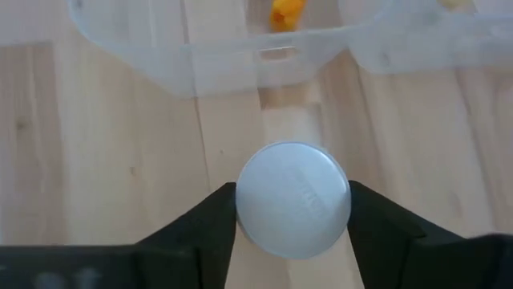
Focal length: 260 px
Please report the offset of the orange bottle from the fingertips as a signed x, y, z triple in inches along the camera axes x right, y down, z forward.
(0.2, -4.4, 3.0)
